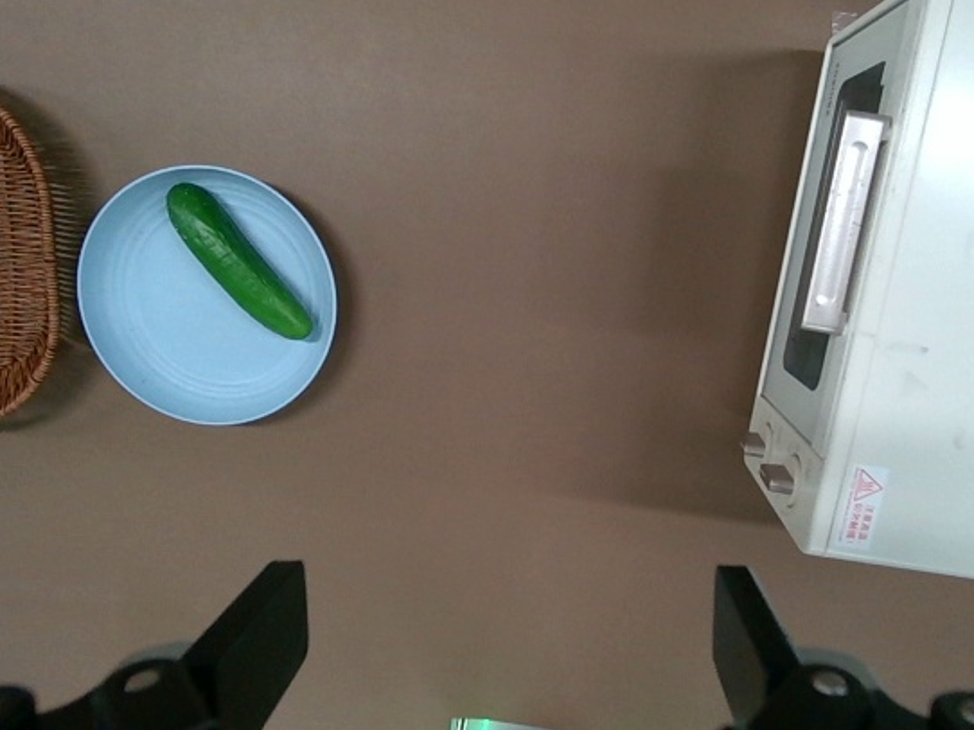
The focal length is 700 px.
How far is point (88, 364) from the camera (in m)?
0.628
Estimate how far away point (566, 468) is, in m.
0.645
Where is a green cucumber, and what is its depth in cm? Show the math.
Position in the image: (202, 220)
Edges: (172, 186), (295, 339)
Size in pixels = √((295 − 172)² + (339 − 186)²) = 196 px
Real size ≈ 15.9 cm
Depth = focal length × real size ÷ size in pixels = 700 × 15.9 ÷ 196 = 56.8 cm
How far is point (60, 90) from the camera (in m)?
0.588
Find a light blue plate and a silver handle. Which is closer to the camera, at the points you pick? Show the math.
Light blue plate: pixel (169, 335), depth ≈ 61.5 cm
Silver handle: pixel (823, 310), depth ≈ 42.5 cm
Comparison: 42.5 < 61.5
Closer: silver handle
